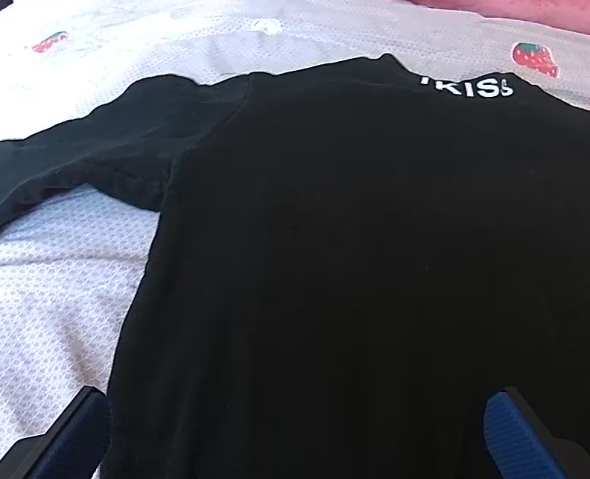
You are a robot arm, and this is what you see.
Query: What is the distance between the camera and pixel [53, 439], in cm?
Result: 8 centimetres
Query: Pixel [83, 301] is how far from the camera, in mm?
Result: 213 millimetres
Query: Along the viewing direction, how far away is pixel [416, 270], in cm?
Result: 23 centimetres
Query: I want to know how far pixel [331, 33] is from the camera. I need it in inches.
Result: 18 inches
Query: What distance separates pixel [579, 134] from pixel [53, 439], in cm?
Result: 41 centimetres
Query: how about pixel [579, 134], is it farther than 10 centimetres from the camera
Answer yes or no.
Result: yes
